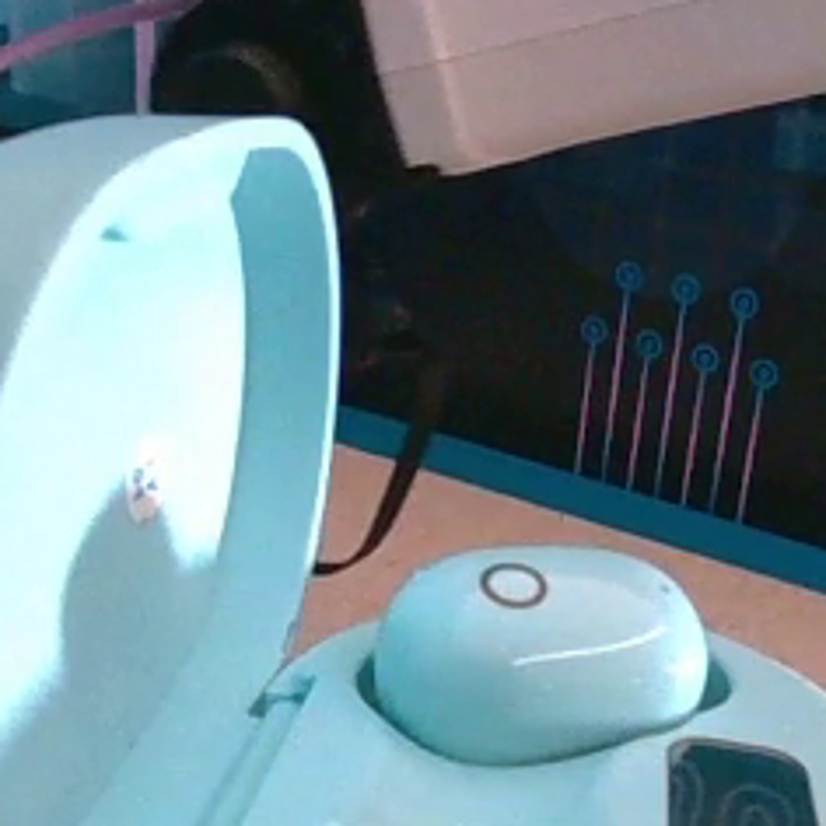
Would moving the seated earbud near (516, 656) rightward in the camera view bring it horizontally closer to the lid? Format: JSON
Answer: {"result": "no"}
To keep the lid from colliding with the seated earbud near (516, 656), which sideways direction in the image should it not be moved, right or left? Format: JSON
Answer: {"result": "right"}
